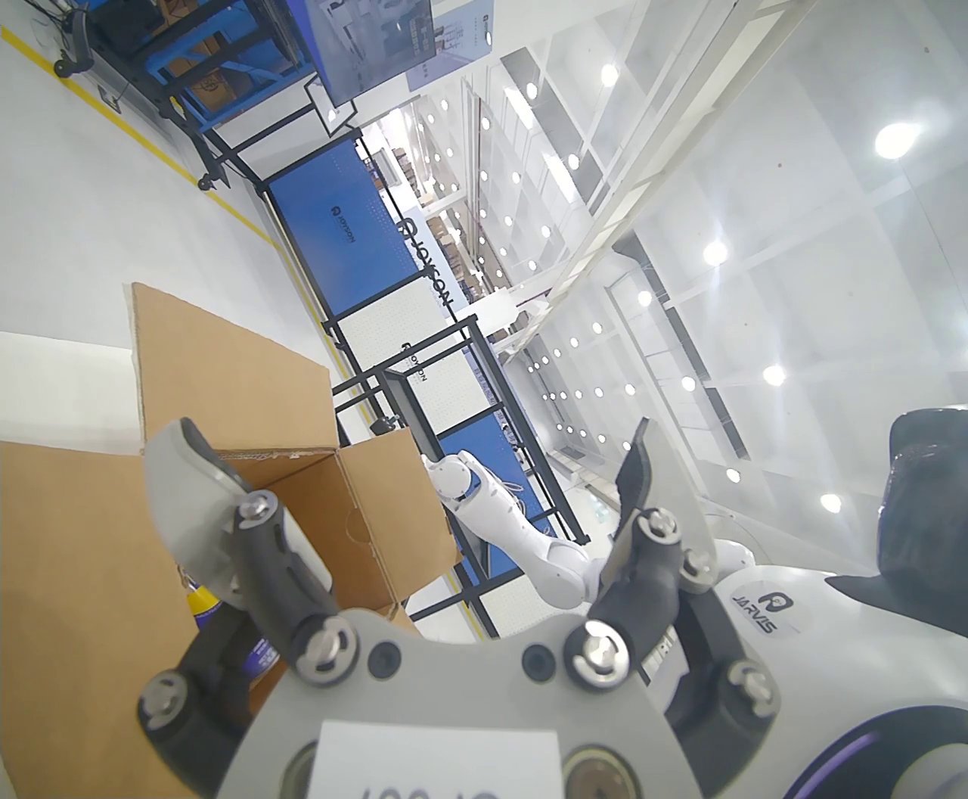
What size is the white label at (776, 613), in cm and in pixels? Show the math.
True span ≈ 8.4 cm
Endpoints: (741, 585), (800, 632)
Span in pixels = √((800 − 741)² + (632 − 585)²) = 75 px
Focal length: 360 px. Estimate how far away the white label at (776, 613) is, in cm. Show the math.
Distance = focal length × true span / span in pixels = 360 × 8.4 / 75 = 40.3 cm
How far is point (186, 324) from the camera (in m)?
0.27
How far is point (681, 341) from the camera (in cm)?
579.2
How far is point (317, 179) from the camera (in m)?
3.24
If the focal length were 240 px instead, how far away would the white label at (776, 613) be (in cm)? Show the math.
Distance = focal length × true span / span in pixels = 240 × 8.4 / 75 = 26.9 cm
